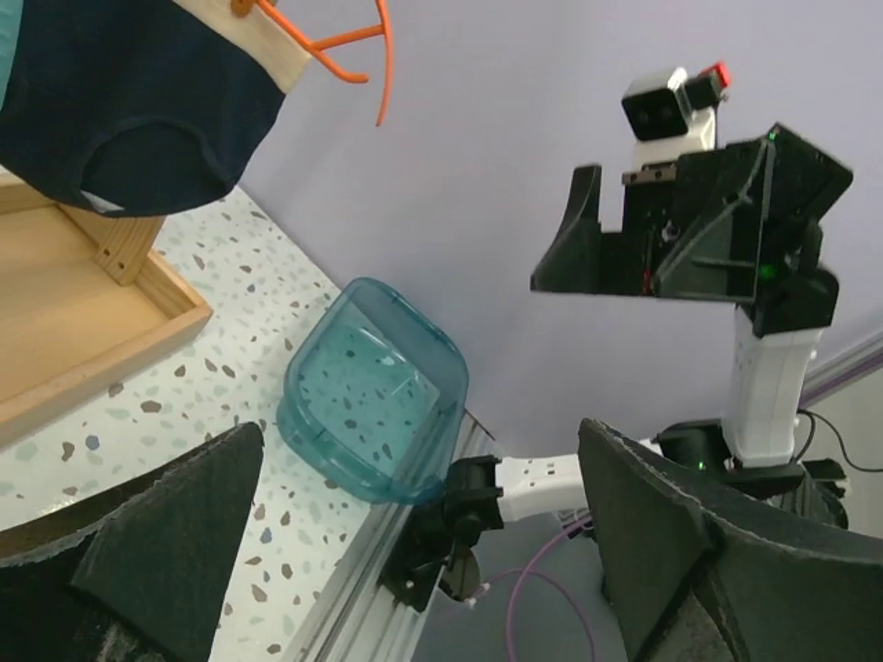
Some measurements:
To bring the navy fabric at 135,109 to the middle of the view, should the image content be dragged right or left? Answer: Right
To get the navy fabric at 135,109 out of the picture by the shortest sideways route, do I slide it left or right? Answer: Left
